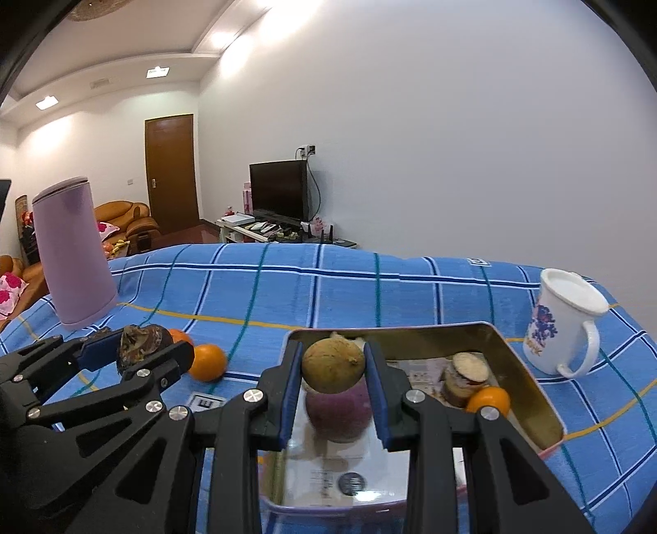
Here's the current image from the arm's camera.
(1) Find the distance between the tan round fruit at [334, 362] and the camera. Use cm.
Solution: 10.5 cm
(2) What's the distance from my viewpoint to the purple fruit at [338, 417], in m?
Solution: 0.141 m
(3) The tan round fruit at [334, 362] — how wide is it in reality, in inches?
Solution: 1.1 in
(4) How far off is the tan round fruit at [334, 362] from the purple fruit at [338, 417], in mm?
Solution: 61 mm
